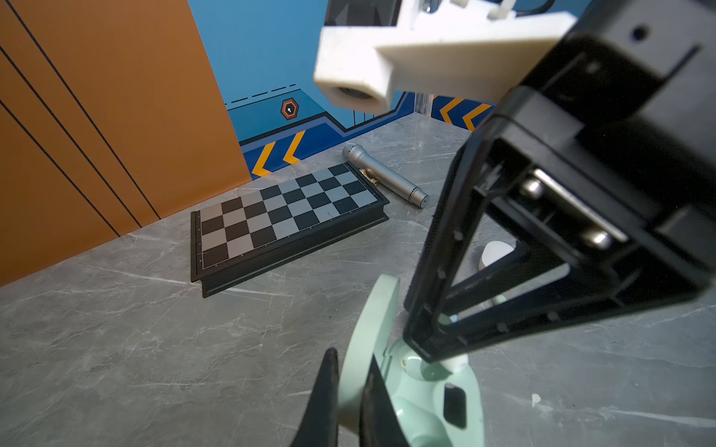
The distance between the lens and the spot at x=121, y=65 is 393 mm.
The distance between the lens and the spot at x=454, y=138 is 659 mm.
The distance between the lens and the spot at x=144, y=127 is 445 mm.
